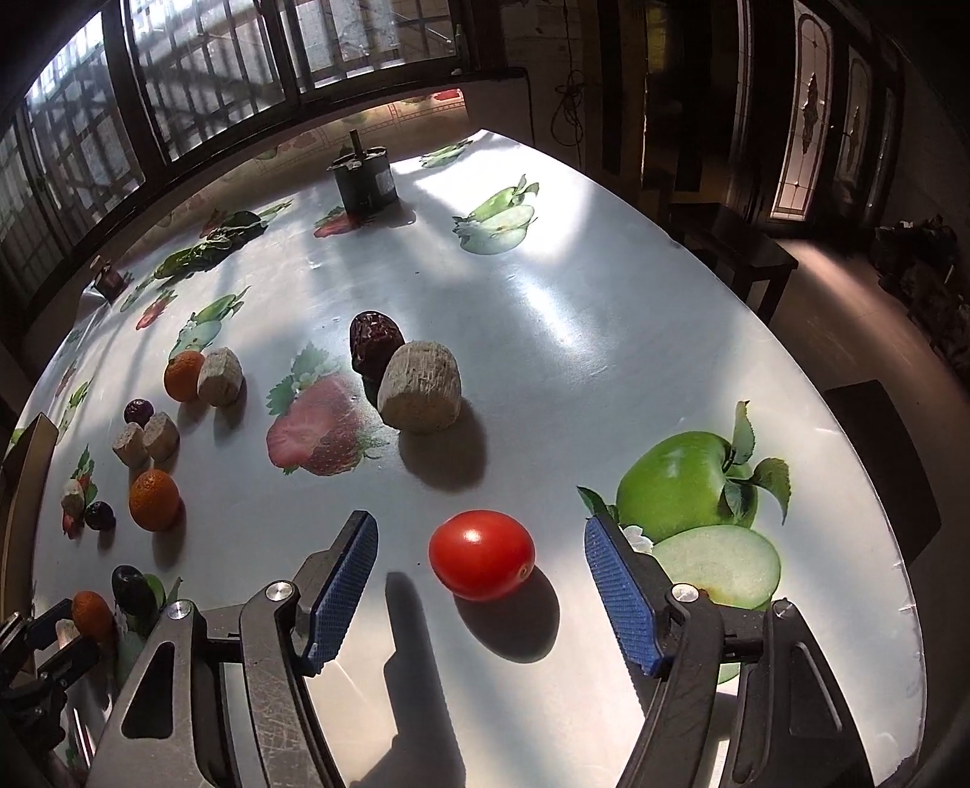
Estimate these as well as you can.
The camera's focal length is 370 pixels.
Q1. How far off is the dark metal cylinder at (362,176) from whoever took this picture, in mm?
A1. 290 mm

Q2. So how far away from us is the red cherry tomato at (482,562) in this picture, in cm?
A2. 9.9 cm

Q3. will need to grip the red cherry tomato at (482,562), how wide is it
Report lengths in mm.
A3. 30 mm

